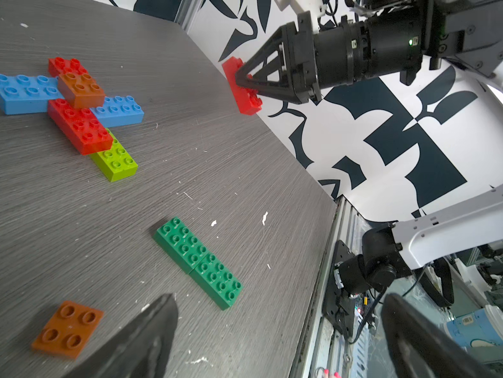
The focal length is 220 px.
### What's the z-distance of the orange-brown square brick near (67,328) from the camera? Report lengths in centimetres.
Around 17.2 centimetres

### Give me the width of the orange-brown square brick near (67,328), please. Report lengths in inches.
Around 1.3 inches

